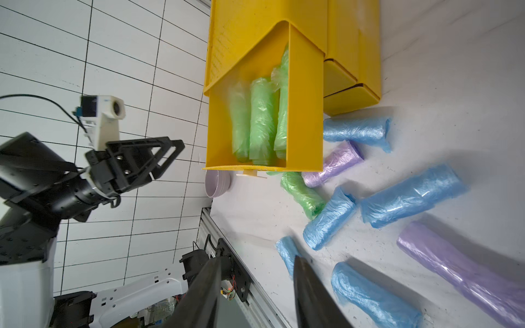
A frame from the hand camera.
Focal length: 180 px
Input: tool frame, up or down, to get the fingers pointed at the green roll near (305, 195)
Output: down
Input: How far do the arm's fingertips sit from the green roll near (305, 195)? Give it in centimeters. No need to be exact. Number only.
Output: 27
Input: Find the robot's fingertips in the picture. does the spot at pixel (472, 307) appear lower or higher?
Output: lower
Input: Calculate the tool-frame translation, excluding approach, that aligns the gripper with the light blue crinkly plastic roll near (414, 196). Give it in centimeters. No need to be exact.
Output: right by 19; down by 4
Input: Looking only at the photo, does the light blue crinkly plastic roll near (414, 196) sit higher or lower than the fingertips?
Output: higher
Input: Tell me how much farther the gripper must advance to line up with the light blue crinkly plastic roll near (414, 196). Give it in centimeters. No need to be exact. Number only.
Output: 12
